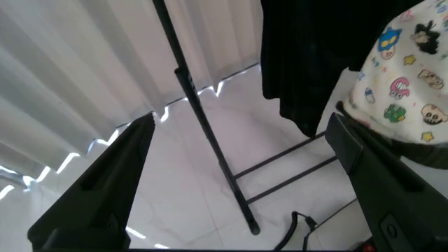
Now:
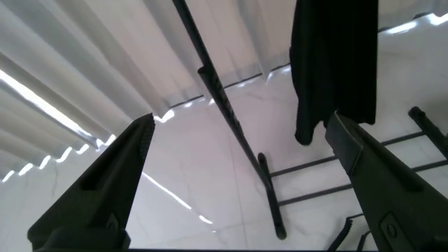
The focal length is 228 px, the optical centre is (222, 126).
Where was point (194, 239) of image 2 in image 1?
out of view
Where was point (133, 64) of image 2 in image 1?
[71, 83]
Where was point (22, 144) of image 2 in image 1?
out of view
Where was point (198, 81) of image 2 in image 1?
[146, 97]
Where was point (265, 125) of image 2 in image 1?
[220, 132]
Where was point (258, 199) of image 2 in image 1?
[227, 202]
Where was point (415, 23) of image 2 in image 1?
hidden
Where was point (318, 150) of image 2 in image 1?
[272, 147]
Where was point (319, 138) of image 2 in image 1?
[271, 136]
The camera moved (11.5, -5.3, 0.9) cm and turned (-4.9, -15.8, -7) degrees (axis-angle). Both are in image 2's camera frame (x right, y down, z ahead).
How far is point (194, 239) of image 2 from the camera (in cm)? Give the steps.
In image 1: out of view, so can't triangulate
Depth ≈ 106.6 cm
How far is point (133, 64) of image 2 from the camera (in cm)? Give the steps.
In image 1: (71, 83)
Lens distortion: small
Without the rotation = (71, 83) rotated by (4.9, 15.8, 7) degrees = (153, 56)
Shift in x = 153 − 133 = 20 px
Pixels from centre = 153 − 222 = -69 px
Depth = (focal length × move right − pixels from centre × move ahead) / shift = (228 × 11.5 − (-69) × 0.9) / 20 = (2622 − (-62.1)) / 20 = 2684.1 / 20 = 134.2 cm
